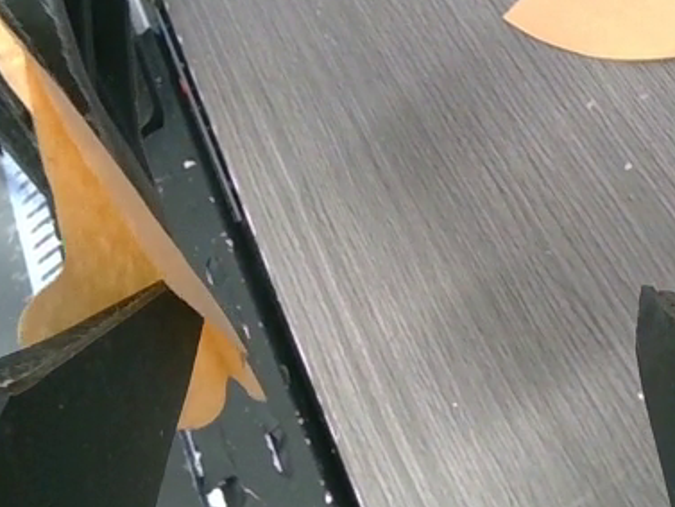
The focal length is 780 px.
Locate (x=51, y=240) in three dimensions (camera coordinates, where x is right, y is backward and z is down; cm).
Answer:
(-16.4, -47.1, -0.8)

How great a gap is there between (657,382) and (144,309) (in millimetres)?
87

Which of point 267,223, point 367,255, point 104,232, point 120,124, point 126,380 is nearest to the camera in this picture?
point 126,380

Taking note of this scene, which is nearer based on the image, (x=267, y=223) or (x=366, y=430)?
(x=366, y=430)

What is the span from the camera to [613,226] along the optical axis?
313mm

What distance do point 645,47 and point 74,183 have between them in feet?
0.85

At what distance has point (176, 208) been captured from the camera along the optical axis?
434mm

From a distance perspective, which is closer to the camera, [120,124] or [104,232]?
[104,232]

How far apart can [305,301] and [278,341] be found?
0.02 m

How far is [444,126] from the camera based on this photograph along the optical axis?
1.195 ft

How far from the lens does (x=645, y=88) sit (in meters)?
0.32

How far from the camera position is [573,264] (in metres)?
0.32

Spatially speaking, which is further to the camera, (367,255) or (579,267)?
(367,255)

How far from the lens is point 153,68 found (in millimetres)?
470

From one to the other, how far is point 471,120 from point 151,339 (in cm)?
25.7

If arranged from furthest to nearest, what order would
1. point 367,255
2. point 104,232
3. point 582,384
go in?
1. point 367,255
2. point 582,384
3. point 104,232

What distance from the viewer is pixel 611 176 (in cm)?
31.8

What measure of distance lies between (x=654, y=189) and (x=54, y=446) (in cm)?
27.1

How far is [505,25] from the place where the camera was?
14.20 inches

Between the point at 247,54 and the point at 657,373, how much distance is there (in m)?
0.35

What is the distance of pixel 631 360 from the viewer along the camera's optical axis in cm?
29.7

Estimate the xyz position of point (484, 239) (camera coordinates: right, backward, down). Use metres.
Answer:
(0.066, -0.340, -0.006)

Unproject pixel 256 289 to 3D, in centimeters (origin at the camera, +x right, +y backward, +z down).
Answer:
(-3.9, -39.9, 1.8)
